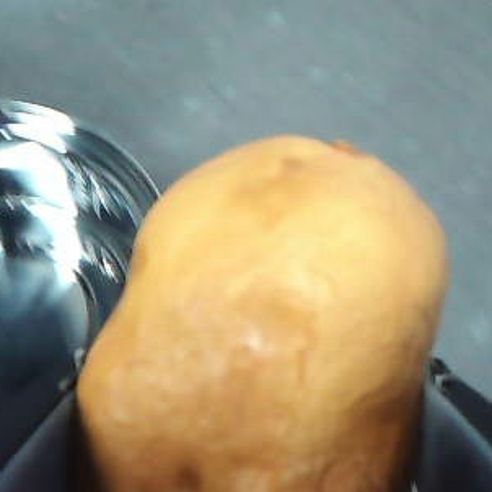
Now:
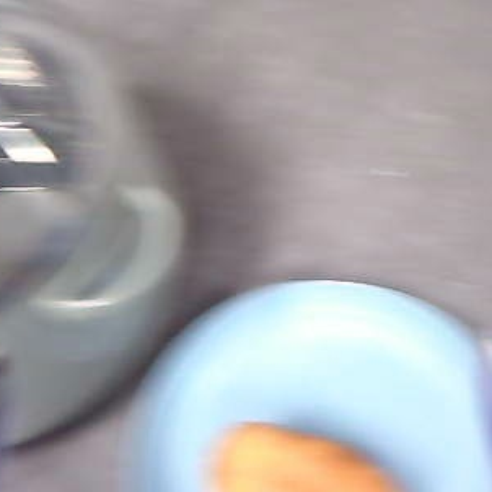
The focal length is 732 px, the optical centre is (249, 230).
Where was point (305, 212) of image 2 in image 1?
hidden
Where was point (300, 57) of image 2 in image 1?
hidden
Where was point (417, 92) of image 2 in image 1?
hidden
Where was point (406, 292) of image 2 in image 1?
hidden
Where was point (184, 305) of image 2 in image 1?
hidden
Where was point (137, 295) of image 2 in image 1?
hidden
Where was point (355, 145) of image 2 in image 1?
hidden
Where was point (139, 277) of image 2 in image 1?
hidden
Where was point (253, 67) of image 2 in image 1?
hidden
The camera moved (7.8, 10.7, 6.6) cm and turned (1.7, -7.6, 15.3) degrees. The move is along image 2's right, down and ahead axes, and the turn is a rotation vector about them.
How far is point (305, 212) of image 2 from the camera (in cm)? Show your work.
Same point in image 1: hidden, so can't triangulate
Depth ≈ 47.2 cm
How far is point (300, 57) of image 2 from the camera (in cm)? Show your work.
Same point in image 1: hidden, so can't triangulate
Depth ≈ 54.5 cm
